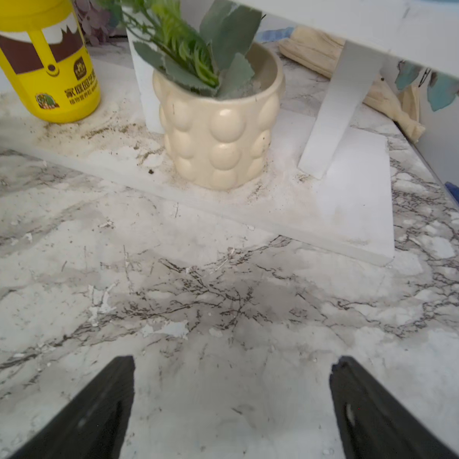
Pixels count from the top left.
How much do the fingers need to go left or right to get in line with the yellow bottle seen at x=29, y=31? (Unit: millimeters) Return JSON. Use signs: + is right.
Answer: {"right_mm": -148}
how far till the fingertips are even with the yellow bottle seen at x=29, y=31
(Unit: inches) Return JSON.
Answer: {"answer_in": 6.5}
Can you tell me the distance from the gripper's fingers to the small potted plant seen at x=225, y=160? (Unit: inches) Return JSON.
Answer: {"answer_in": 5.7}
